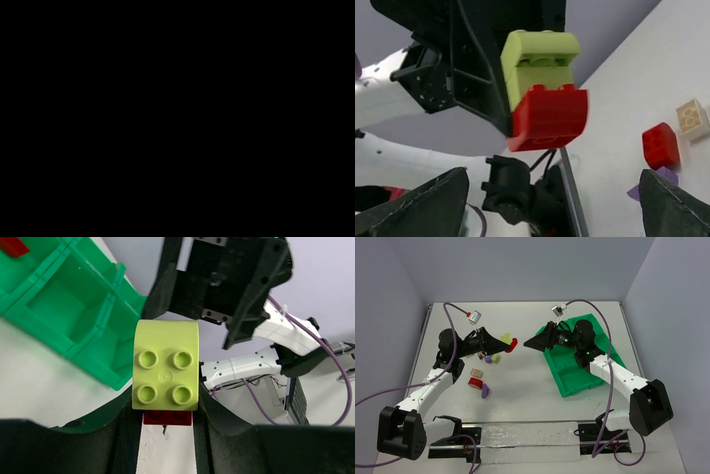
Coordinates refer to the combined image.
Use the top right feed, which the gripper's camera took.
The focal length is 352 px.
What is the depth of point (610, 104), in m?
0.652
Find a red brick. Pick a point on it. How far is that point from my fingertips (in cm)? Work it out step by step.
Where the fingertips would meet: at (552, 175), depth ~ 14.9 cm
Red brick: at (551, 116), depth ~ 17.0 cm
Forward = object depth - fingertip depth = 17.0 - 14.9 = 2.1 cm
Right of the fingertips ~ -0.1 cm
Down from the fingertips ~ -2.6 cm
Total distance = sqrt(forward**2 + right**2 + down**2) = sqrt(2.1**2 + (-0.1)**2 + (-2.6)**2) = 3.3 cm
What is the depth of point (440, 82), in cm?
35.2
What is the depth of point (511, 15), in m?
0.243
